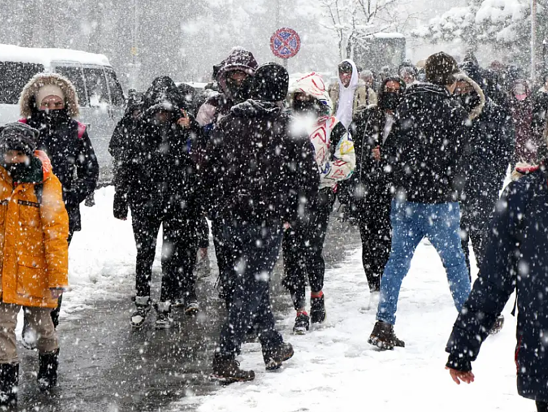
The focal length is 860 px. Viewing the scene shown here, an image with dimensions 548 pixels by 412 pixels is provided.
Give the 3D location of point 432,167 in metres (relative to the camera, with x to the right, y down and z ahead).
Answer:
(1.04, -0.25, 5.66)

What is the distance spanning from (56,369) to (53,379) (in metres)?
0.07

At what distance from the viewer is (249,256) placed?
17.3 ft

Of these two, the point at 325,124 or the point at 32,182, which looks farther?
the point at 325,124

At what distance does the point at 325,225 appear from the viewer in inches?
264

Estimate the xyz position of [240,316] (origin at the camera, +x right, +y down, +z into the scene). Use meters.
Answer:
(-0.21, 0.67, 5.25)

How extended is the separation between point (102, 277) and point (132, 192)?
202 centimetres

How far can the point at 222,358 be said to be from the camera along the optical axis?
519 cm

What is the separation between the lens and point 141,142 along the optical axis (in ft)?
21.7

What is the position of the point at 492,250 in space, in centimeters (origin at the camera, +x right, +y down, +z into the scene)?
(82, 16, 323)

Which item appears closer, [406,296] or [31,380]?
[31,380]

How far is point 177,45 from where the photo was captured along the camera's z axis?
1887 inches

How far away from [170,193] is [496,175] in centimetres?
265

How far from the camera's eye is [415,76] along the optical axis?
530 inches

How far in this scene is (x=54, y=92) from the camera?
570 centimetres

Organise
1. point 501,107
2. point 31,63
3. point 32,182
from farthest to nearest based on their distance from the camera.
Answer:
point 31,63 > point 501,107 > point 32,182

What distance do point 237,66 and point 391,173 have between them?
4.62 feet

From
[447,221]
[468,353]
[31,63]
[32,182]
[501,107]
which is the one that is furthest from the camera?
[31,63]

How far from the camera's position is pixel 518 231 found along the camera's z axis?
318cm

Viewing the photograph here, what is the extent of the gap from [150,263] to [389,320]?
6.46 ft

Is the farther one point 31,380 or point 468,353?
point 31,380

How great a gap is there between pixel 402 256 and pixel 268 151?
1316 mm

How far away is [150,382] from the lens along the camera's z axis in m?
5.31
